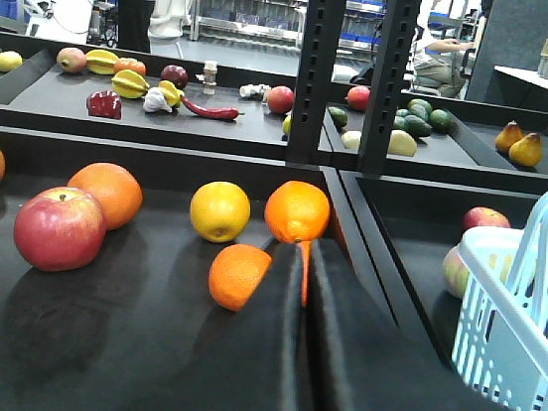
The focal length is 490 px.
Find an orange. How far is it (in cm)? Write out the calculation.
Position in the image: (109, 182)
Edge pixels: (87, 166), (133, 217)
Size in the image = √((133 − 87)² + (217 − 166)²) = 69 px
Real size ≈ 9.0 cm
Depth = focal length × real size ÷ size in the image = 490 × 9.0 ÷ 69 = 63.9 cm
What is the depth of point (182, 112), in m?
1.25
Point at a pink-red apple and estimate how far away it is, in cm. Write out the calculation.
Position in the image: (61, 224)
Edge pixels: (60, 187), (60, 270)
Size in the image = 270 − 187 = 83 px
Real size ≈ 9.5 cm
Depth = focal length × real size ÷ size in the image = 490 × 9.5 ÷ 83 = 56.1 cm
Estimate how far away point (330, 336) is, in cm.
7.7
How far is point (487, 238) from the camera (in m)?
0.50
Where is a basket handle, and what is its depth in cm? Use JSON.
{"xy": [546, 211], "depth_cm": 37.5}
